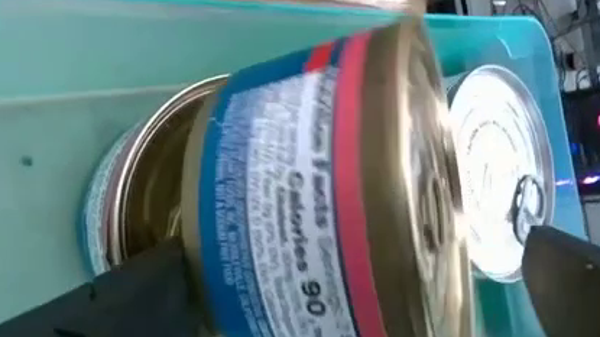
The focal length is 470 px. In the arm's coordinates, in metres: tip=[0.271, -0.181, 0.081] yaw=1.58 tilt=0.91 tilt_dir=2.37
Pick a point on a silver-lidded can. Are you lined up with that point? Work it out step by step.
Silver-lidded can: at (132, 210)
Where the gripper would land if it went straight down: (367, 244)
Gap right in the picture ≈ -0.041 m
Gap up in the picture ≈ 0.007 m
Picture right, in the arm's axes = (cos(yaw), sin(yaw)) = (cos(1.58), sin(1.58)) = (-0.009, 1.000)
Picture up, in the arm's axes = (-sin(yaw), cos(yaw)) = (-1.000, -0.009)
Move = gap right × picture right + gap up × picture up = -0.041 × (-0.009, 1.000) + 0.007 × (-1.000, -0.009) = (-0.007, -0.041) m
New position = tip + move = (0.271, -0.181) + (-0.007, -0.041) = (0.264, -0.222) m
Length of the move = √((-0.007)² + (-0.041)²) = 0.042 m
Lined up (within 0.02 m)? 0.042 ≥ 0.02, so no
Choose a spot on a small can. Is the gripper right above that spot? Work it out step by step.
Small can: at (321, 184)
Where the gripper would land if it went straight down: (367, 244)
Gap right in the picture ≈ -0.027 m
Gap up in the picture ≈ 0.008 m
Picture right, in the arm's axes = (cos(yaw), sin(yaw)) = (cos(1.58), sin(1.58)) = (-0.009, 1.000)
Picture up, in the arm's axes = (-sin(yaw), cos(yaw)) = (-1.000, -0.009)
Move = gap right × picture right + gap up × picture up = -0.027 × (-0.009, 1.000) + 0.008 × (-1.000, -0.009) = (-0.008, -0.027) m
New position = tip + move = (0.271, -0.181) + (-0.008, -0.027) = (0.263, -0.208) m
Length of the move = √((-0.008)² + (-0.027)²) = 0.028 m
Lined up (within 0.02 m)? 0.028 ≥ 0.02, so no
